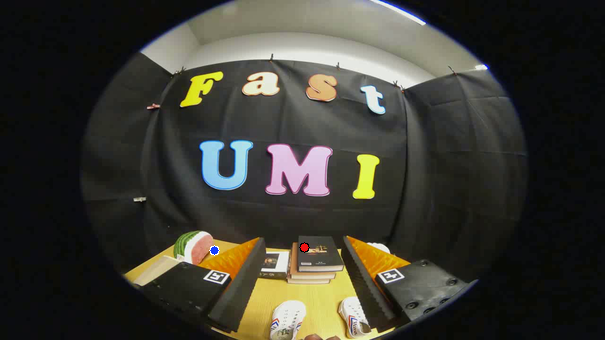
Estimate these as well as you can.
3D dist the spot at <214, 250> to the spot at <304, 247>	50 cm
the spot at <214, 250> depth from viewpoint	64 cm
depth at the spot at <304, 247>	61 cm
